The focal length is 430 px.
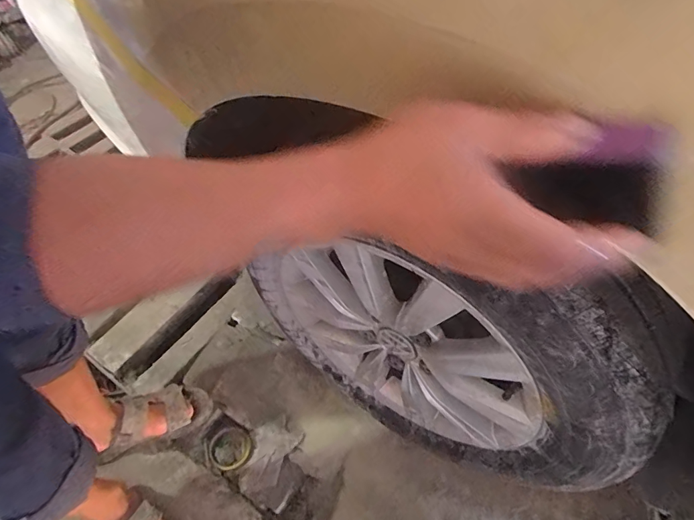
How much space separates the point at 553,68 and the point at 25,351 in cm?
80.7

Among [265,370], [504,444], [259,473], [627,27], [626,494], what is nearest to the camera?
[627,27]

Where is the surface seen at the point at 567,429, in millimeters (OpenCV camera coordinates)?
(238, 183, 461)

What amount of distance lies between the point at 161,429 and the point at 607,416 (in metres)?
0.798

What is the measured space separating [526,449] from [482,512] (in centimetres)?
26.6

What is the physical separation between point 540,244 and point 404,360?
486 mm

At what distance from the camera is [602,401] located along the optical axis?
0.399 m

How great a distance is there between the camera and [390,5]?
23.5 cm

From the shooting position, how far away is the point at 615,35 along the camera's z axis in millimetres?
187

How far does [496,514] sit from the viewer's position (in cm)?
74.9

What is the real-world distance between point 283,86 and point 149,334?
97.2 cm

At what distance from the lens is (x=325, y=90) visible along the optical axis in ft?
0.998

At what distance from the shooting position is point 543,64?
8.19 inches

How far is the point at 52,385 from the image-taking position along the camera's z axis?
31.17 inches

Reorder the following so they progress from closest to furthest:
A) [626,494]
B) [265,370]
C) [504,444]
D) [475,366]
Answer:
[475,366]
[504,444]
[626,494]
[265,370]

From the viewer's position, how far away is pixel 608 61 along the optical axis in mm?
193

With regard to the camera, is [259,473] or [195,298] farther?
[195,298]

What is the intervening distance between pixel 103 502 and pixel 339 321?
0.529m

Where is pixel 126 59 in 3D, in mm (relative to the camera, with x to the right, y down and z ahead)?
(-250, -226, 484)

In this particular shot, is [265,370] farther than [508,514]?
Yes

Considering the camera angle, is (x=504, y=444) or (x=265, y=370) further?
(x=265, y=370)

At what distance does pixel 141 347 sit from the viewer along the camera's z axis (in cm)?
108.7

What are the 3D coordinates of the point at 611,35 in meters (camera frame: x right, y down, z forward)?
(0.117, -0.099, 0.188)
